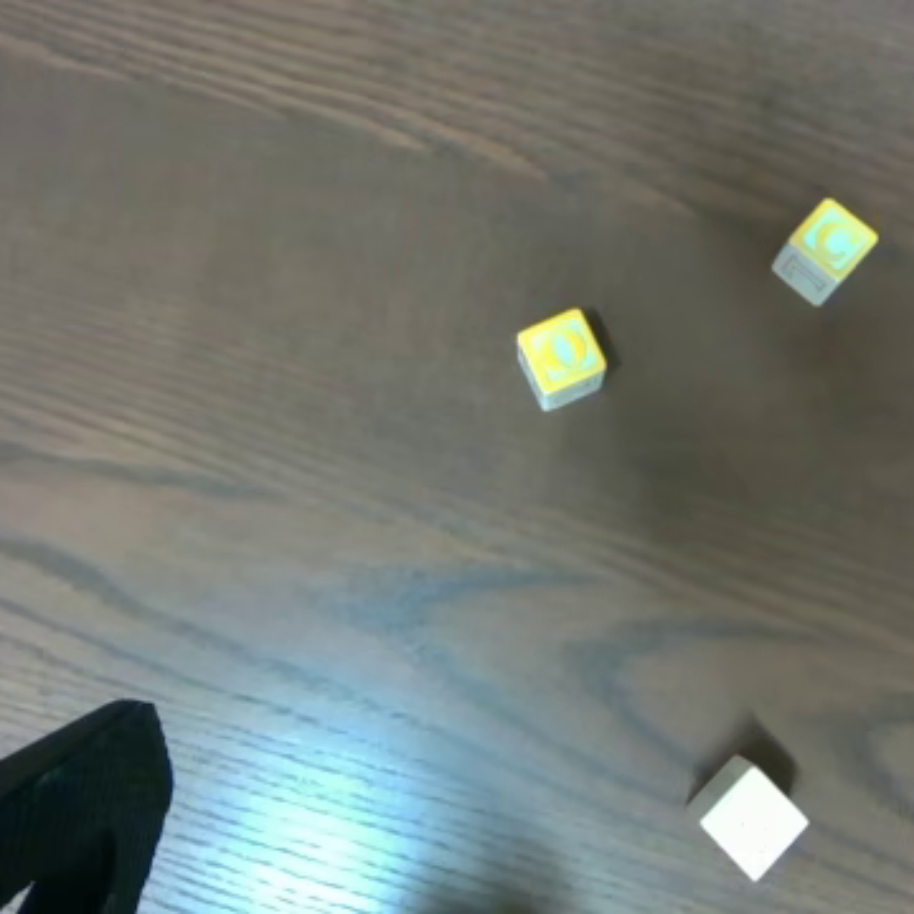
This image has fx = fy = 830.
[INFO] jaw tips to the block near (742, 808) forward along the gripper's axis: 151 millimeters
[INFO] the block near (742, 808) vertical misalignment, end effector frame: 185 millimeters down
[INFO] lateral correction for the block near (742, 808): right
